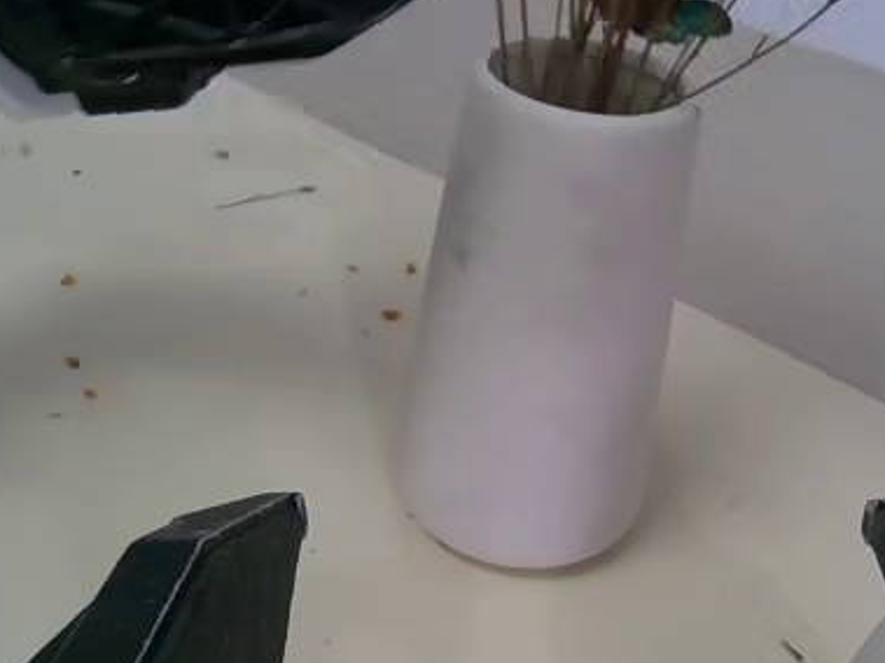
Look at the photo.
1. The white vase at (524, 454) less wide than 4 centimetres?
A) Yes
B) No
B
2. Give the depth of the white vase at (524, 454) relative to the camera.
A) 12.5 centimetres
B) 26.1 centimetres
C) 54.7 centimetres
B
